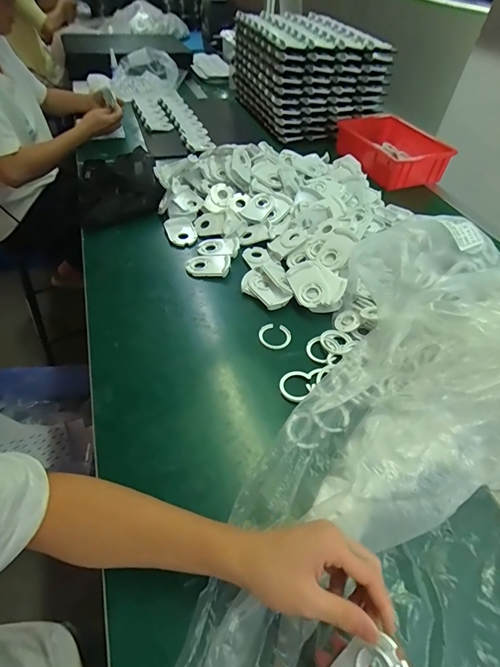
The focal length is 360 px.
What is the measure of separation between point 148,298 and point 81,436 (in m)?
0.863

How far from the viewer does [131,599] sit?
0.345 meters

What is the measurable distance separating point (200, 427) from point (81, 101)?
1.144 metres

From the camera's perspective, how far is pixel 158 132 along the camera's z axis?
1.135m

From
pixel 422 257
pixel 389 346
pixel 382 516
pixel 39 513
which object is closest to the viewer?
pixel 39 513

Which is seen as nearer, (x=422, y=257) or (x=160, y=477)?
(x=160, y=477)

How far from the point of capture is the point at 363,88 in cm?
112.2

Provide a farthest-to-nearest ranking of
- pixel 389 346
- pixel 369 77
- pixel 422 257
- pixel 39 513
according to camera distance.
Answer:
1. pixel 369 77
2. pixel 422 257
3. pixel 389 346
4. pixel 39 513

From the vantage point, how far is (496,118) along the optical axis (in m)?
1.399

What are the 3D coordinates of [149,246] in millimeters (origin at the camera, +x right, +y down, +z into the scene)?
(-206, -178, 735)

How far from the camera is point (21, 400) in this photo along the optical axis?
4.073ft

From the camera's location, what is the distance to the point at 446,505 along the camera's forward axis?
35.8 centimetres

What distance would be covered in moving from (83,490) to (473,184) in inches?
74.79

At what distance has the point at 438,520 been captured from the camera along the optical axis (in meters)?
0.359

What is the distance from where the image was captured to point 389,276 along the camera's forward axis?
0.570m

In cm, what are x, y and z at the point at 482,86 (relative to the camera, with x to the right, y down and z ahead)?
(86.1, -91.6, 132.4)

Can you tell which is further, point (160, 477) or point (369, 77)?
point (369, 77)

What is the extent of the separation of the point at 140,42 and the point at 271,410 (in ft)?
6.407

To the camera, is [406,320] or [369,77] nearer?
[406,320]

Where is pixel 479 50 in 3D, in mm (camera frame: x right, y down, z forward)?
(791, -976, 1232)

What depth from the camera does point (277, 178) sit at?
84.2cm

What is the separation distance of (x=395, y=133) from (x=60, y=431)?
4.957 ft

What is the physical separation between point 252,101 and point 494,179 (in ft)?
3.614
